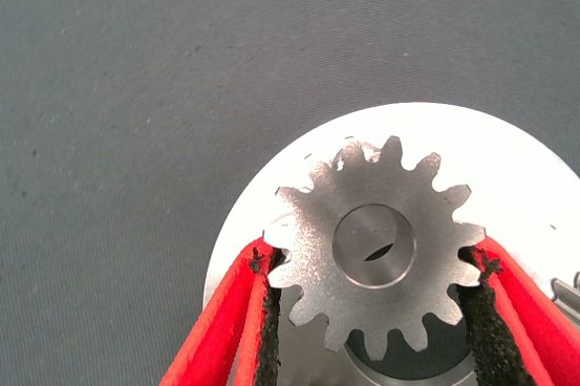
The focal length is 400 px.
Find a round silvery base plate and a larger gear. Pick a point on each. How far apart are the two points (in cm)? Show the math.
Round silvery base plate: pixel (532, 205), depth: about 13.1 cm
Larger gear: pixel (383, 294), depth: about 7.5 cm
Offset in the image plane: about 5.6 cm
Depth offset = 13.1 - 7.5 = 5.6 cm
Total distance = sqrt(offset in the image plane^2 + depth offset^2) = sqrt(5.6^2 + 5.6^2) = 7.9 cm
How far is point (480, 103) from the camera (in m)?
0.137
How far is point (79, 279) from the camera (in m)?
0.134
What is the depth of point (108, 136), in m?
0.134
